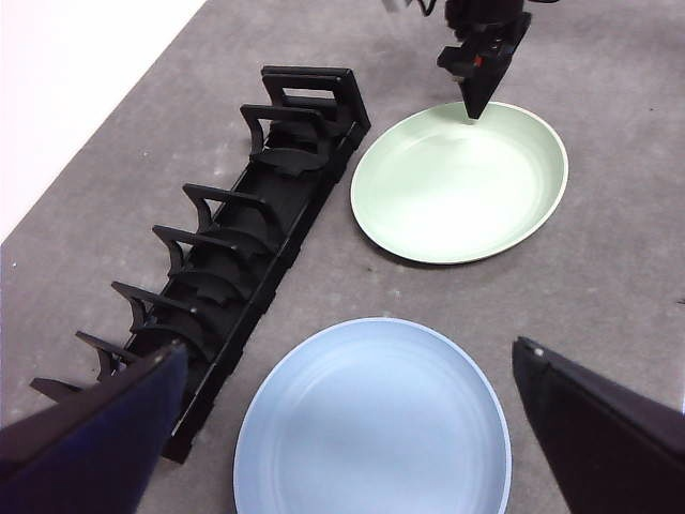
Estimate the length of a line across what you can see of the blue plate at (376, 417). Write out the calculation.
Real span ≈ 19.3 cm
Edges: (245, 416), (503, 416)
Apparent span = 503 - 245 = 258 px
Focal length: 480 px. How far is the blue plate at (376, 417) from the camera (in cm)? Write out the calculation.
Distance = focal length · real span / apparent span = 480 · 19.3 / 258 = 35.9 cm
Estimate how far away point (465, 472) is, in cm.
33.2
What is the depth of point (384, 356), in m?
0.390
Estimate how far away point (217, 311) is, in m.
0.462
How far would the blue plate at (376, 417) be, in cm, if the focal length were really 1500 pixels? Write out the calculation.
Distance = focal length · real span / apparent span = 1500 · 19.3 / 258 = 112.2 cm
